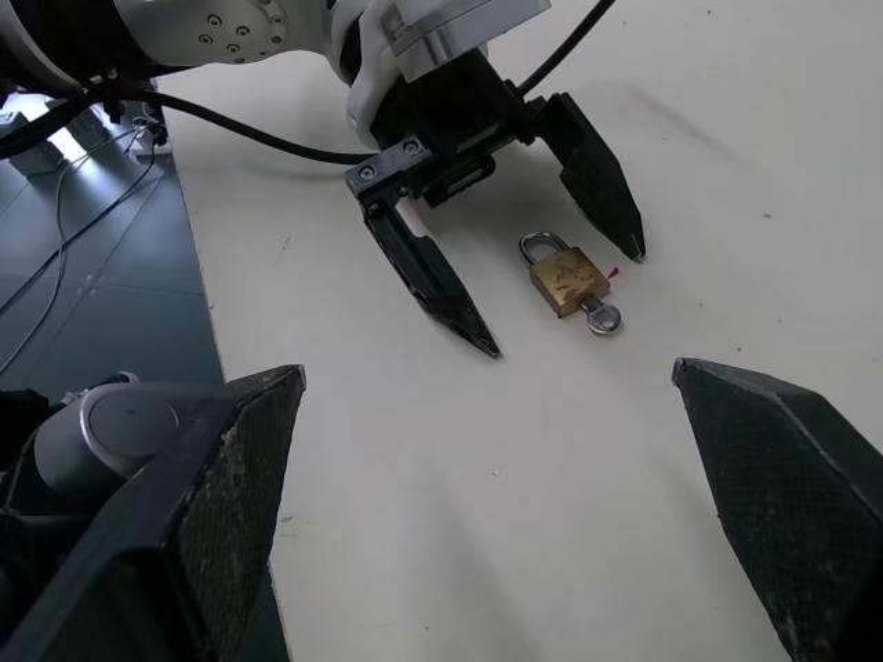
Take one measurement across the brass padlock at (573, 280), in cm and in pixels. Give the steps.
Actual size ≈ 2.4 cm
Edges: (547, 302), (594, 265)
Apparent size = √((594 - 547)² + (302 - 265)²) = 60 px
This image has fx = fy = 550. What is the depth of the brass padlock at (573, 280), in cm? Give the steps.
Distance = focal length · actual size / apparent size = 550 · 2.4 / 60 = 22.0 cm
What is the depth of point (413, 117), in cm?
20.7
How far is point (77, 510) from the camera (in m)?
0.318
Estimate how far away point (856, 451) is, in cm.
6.5
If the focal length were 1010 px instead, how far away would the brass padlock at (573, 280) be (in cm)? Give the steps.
Distance = focal length · actual size / apparent size = 1010 · 2.4 / 60 = 40.4 cm
